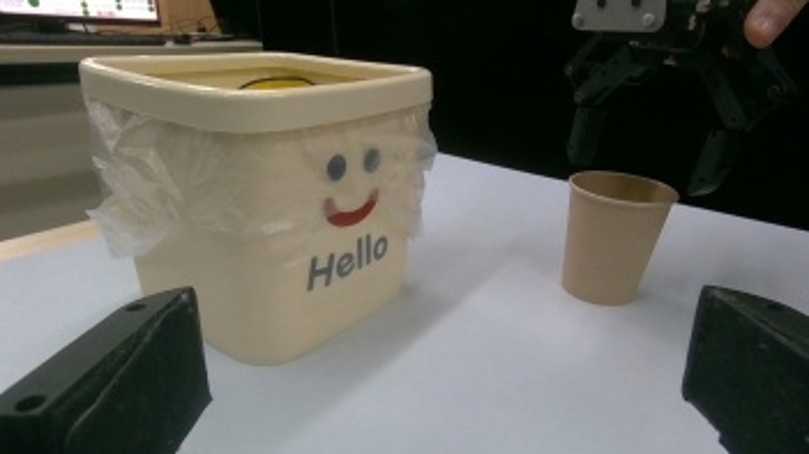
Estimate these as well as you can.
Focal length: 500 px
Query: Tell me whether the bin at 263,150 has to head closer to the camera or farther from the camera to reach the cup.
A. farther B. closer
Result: A. farther
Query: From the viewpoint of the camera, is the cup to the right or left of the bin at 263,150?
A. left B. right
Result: B. right
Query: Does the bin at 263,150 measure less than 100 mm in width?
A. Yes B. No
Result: B. No
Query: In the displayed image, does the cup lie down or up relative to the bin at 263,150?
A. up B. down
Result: B. down
